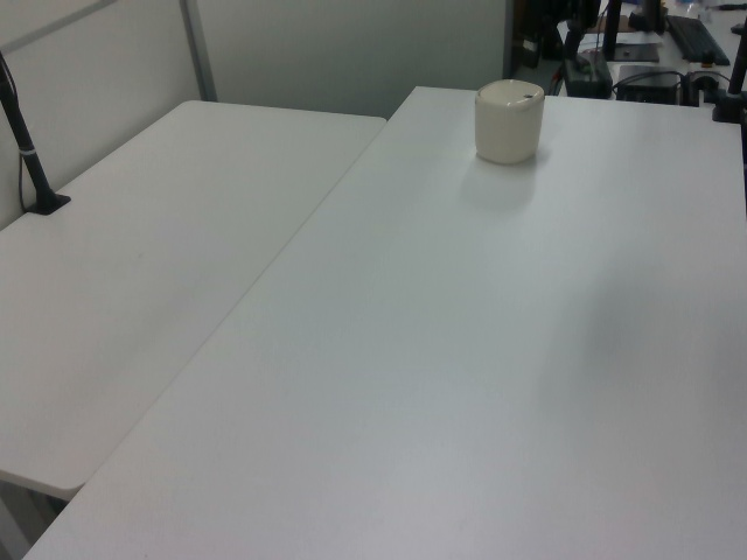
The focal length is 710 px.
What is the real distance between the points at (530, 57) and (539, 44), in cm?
2.1
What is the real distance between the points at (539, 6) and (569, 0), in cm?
5.3
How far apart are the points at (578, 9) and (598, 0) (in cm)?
4.9
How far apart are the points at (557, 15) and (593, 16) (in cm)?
9.6
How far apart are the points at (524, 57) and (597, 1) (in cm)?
13.7
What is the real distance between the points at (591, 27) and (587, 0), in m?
0.039
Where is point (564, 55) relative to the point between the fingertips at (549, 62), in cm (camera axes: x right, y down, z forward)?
2.9, -1.9, 2.7
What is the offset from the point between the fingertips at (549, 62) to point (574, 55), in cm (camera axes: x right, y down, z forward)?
4.1, -1.5, 1.4
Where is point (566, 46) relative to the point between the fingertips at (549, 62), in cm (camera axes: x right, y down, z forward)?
3.1, -3.0, 2.0
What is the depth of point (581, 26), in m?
1.022
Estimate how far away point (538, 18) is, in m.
0.950
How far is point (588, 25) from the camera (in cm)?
103.8
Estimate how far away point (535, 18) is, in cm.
94.9
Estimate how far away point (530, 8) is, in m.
0.952
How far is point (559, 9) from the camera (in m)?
0.967
